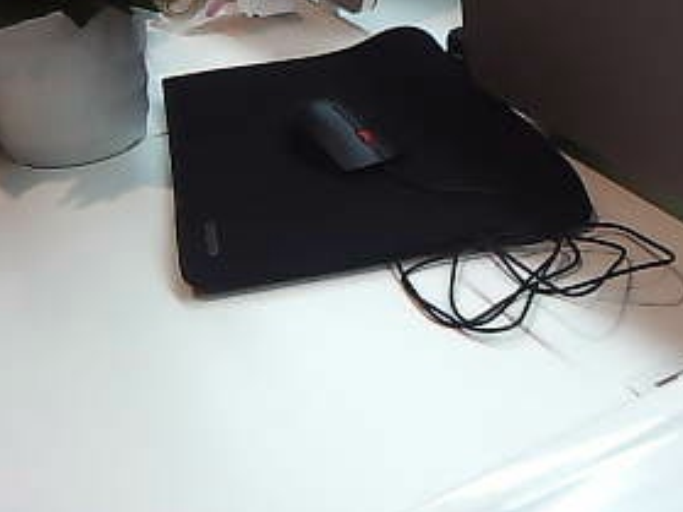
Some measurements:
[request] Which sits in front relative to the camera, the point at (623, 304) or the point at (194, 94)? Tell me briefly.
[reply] The point at (623, 304).
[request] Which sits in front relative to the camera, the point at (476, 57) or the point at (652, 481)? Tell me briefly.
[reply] The point at (652, 481).
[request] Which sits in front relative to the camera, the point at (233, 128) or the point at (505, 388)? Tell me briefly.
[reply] The point at (505, 388).
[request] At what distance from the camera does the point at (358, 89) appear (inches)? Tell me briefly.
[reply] It's 38.1 inches away.
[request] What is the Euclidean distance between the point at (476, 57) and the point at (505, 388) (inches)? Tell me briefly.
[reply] Around 16.2 inches, point to point.
